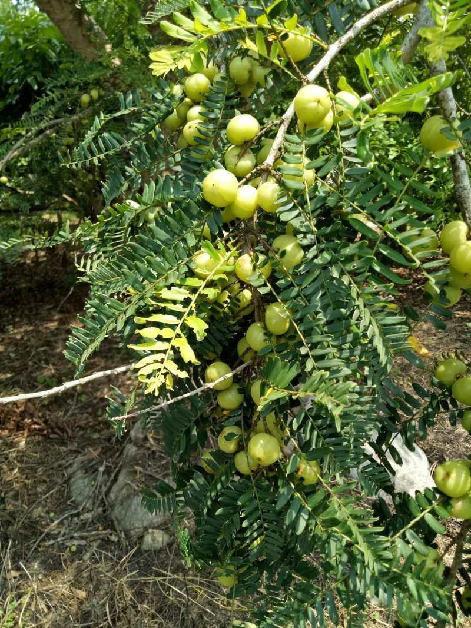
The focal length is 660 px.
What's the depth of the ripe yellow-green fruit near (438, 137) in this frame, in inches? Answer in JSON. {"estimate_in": 22.9}
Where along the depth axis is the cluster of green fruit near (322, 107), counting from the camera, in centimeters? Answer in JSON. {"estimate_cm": 53.8}
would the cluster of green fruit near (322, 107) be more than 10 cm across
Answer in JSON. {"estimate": false}
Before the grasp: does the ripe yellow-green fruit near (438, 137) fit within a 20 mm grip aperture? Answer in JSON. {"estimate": false}
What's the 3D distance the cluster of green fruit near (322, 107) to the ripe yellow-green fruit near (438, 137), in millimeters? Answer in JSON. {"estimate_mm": 117}
